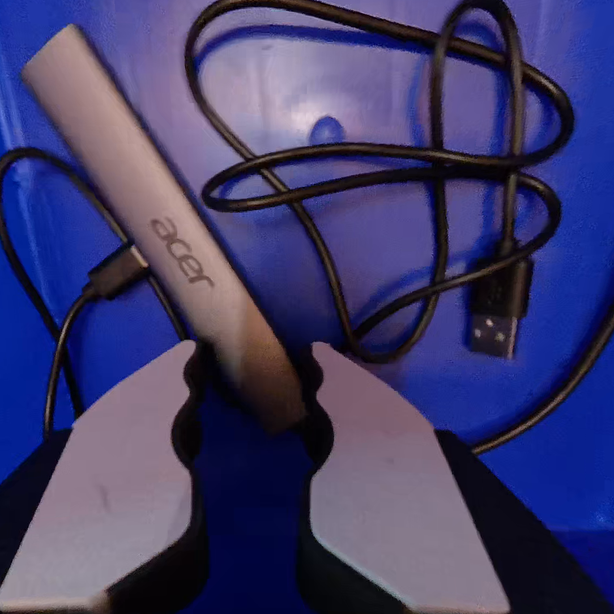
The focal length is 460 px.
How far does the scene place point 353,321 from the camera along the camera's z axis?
0.476 feet

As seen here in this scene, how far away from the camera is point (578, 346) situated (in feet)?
0.484

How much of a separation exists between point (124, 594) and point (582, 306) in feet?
0.470

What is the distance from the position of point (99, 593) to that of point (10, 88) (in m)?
0.137

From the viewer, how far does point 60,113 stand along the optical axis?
0.124 metres

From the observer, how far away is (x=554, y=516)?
157mm

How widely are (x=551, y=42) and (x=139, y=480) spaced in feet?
0.466

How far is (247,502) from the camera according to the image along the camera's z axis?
0.506 feet

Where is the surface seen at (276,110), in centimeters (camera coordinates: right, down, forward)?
(-1.0, -5.1, 13.5)

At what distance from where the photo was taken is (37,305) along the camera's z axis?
0.132 metres

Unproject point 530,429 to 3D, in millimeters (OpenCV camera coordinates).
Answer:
(71, 41, 152)

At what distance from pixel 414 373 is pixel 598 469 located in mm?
69

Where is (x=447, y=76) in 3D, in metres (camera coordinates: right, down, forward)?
(0.034, -0.056, 0.135)

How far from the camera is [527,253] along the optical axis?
13.4cm

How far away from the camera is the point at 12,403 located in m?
0.120

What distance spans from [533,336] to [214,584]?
0.128 metres

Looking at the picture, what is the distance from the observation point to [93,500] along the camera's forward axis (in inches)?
2.69
